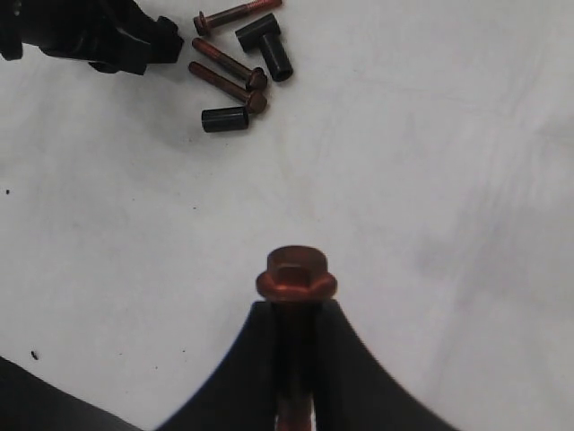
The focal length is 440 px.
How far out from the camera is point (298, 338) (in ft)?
0.337

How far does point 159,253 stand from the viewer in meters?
0.342

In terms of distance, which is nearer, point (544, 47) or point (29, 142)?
point (544, 47)

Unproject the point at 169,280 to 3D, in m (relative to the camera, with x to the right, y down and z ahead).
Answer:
(-0.092, 0.063, 0.337)

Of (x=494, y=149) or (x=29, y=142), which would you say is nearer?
(x=494, y=149)

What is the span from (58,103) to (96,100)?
3.4 centimetres

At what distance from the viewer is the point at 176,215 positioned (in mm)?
346

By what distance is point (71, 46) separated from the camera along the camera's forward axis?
0.267 metres

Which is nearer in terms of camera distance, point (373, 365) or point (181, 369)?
point (373, 365)

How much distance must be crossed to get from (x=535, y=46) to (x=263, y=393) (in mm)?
348

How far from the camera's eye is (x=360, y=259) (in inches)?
12.61

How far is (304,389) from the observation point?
0.107m

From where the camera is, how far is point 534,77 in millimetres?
328

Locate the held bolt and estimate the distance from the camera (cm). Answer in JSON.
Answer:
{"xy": [297, 273], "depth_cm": 10.2}

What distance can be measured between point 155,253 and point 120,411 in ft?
0.376

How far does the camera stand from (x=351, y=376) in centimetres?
8.2

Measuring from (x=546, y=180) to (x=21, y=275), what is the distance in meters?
0.402

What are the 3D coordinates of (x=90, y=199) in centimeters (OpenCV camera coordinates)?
(-16.2, 0.2, 35.8)
